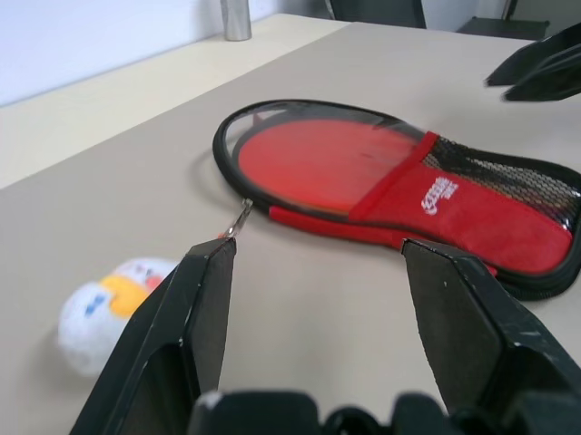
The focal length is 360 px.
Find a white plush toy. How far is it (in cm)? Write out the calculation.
Location: (95, 314)
Opposite edges: (66, 360), (138, 258)
Span in the image = sqrt((138 - 66)^2 + (360 - 258)^2) = 125 px
Real span ≈ 5.2 cm
Distance = focal length * real span / span in the image = 360 * 5.2 / 125 = 15.0 cm
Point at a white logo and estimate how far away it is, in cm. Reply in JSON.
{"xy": [442, 188], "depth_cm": 23.6}
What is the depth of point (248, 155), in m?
0.284
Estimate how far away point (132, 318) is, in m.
0.066
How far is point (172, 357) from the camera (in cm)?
6.1
